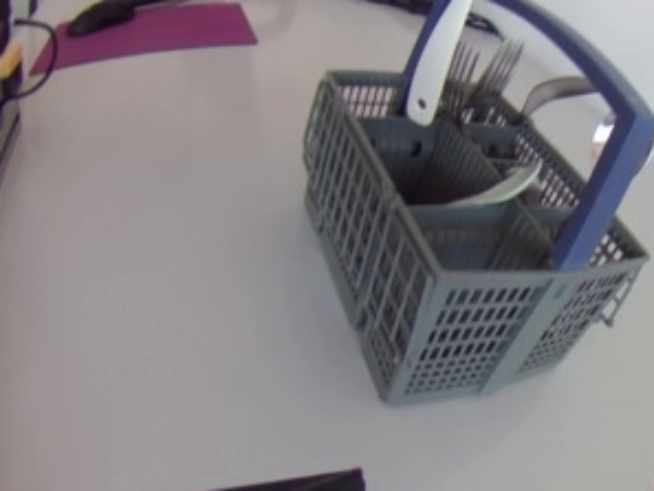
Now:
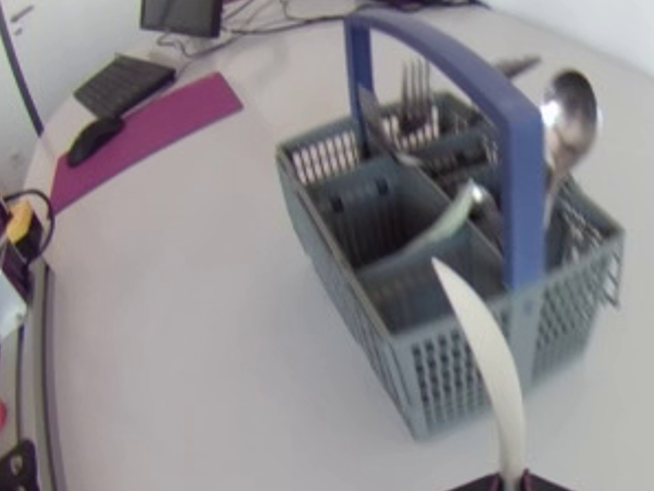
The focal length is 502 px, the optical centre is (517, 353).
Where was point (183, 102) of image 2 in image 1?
[198, 17]
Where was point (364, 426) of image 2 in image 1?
[329, 378]
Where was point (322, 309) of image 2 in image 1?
[304, 251]
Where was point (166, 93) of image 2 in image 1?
[184, 3]
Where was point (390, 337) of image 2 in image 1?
[439, 272]
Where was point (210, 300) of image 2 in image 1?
[184, 206]
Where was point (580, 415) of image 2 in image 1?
[547, 423]
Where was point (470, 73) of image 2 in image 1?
[598, 61]
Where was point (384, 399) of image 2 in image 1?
[355, 357]
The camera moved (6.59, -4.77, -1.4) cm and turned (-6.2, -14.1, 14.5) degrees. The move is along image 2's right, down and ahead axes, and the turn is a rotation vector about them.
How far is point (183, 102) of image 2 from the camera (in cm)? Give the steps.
Match in image 1: (198, 17)
Lens distortion: too large to triangulate
Depth by eye ≈ 62.4 cm
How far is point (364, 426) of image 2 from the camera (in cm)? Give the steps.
Match in image 1: (329, 378)
Lens distortion: too large to triangulate
Depth by eye ≈ 32.7 cm
